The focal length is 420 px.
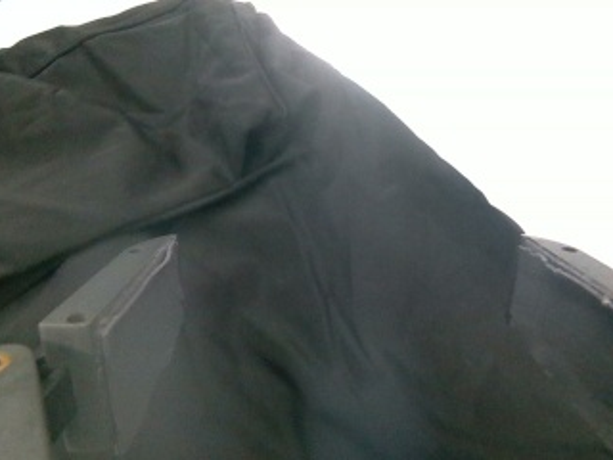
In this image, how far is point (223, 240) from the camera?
0.451ft

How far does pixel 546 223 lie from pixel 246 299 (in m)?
0.123

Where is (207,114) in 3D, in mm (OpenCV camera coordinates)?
(-40, -47, 169)

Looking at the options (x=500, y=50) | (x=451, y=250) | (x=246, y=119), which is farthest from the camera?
(x=500, y=50)

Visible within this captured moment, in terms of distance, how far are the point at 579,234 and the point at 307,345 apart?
12.0 centimetres

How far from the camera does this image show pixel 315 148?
0.524ft

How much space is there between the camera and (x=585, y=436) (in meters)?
0.103

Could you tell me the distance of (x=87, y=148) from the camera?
0.544 feet

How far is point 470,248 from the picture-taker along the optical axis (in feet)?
0.425

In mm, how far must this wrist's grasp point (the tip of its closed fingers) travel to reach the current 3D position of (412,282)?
25

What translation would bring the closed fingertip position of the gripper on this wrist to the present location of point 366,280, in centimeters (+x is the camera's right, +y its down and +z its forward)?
(0.8, 0.7, 1.2)

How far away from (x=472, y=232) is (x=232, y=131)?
9.5cm

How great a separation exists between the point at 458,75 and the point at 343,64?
2.46 inches

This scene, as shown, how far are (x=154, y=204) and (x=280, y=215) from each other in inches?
1.81

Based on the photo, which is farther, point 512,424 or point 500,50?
point 500,50

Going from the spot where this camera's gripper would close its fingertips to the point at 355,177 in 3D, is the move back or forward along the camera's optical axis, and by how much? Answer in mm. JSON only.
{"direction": "forward", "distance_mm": 38}

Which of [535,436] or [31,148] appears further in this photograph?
[31,148]

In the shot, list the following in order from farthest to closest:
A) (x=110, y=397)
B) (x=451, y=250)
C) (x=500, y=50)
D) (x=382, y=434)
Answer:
1. (x=500, y=50)
2. (x=451, y=250)
3. (x=382, y=434)
4. (x=110, y=397)

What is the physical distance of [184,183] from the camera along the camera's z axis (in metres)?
0.152

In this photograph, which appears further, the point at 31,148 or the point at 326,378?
the point at 31,148

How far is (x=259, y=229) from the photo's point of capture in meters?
0.138

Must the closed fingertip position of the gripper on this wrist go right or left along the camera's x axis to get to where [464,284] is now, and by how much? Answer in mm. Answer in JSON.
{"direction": "right", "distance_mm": 37}

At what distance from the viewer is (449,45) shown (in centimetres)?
24.0

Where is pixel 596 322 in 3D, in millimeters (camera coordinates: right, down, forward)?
(48, 15, 67)

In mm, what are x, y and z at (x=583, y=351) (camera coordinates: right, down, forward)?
(47, 21, 70)

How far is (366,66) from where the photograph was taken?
0.757ft

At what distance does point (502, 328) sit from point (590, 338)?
0.146 feet
